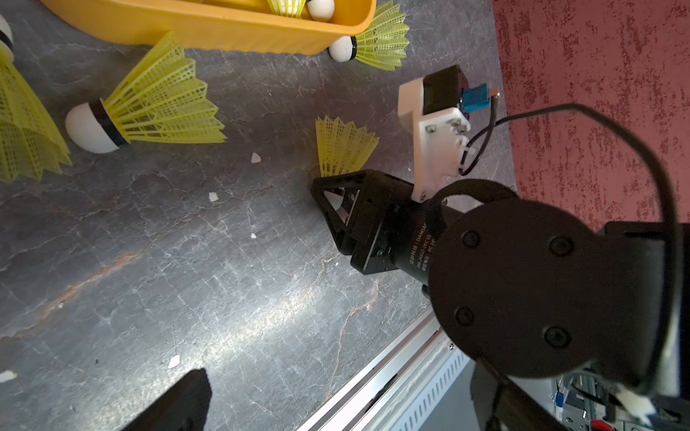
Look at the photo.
The camera is separated from the orange-yellow storage box at (224, 29) by 0.181 meters.
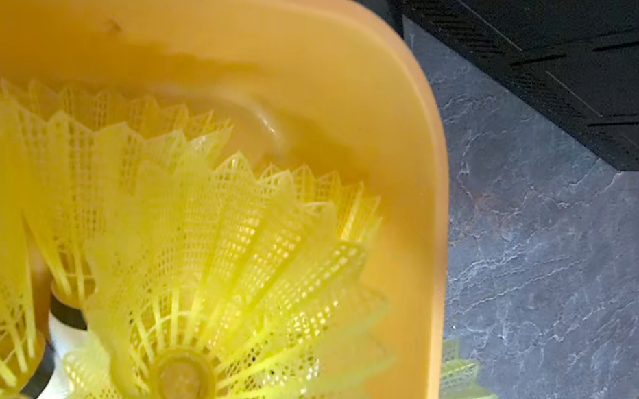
The camera is separated from the point at (523, 374) by 0.328 meters.
